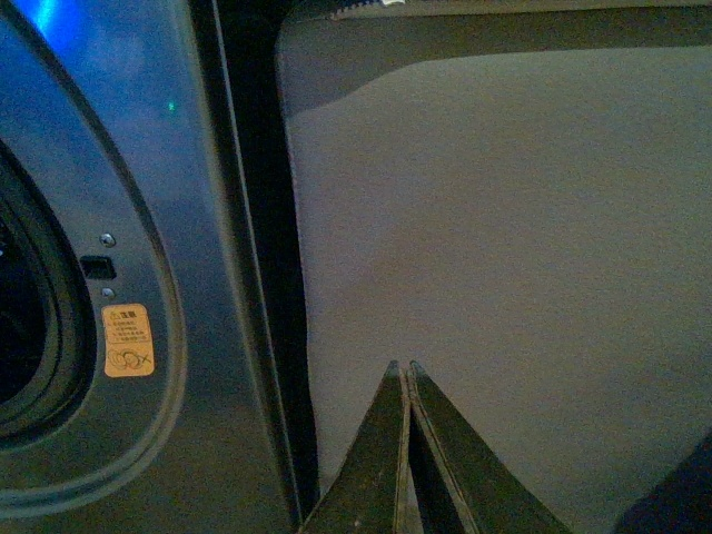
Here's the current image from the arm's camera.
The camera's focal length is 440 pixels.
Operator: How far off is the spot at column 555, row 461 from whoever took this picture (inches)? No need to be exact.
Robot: 14
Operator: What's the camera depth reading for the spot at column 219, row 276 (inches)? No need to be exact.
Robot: 10
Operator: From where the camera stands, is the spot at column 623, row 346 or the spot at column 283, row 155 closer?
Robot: spot at column 283, row 155
